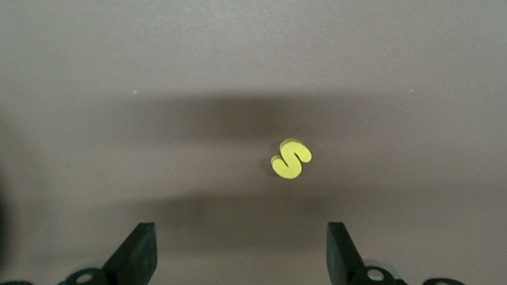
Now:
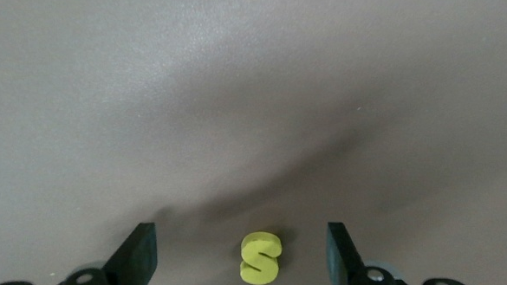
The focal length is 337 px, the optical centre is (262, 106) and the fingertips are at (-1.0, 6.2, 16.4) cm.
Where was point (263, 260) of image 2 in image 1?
[294, 160]
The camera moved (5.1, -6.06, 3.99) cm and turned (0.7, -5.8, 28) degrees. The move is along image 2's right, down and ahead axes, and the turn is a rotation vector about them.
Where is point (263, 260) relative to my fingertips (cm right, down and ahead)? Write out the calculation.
Same point in image 1: (294, 160)
Lens distortion: small
Without the rotation = (294, 160) rotated by (-0.7, 5.8, -28) degrees = (351, 135)
Disparity in y = 135 − 260 = -125 px
Pixels from centre = 135 − 106 = 29 px
Depth = (focal length × move down − pixels from centre × move ahead) / disparity = (337 × (-6.06) − 29 × 3.99) / (-125) = (-2042.22 − 115.71) / (-125) = -2157.93 / (-125) = 17.3 cm
Right of the camera = (x − centre x) × depth / focal length = (263 − 262) × 17.3 / 337 = 0.1 cm
Down from the camera = (y − centre y) × depth / focal length = (260 − 106) × 17.3 / 337 = 7.9 cm
Offset = (right, down, depth) − fingertips = (0.1, 7.9, 17.3) − (-1.0, 6.2, 16.4) = (1.1, 1.7, 0.9) cm
Between the fingers? no
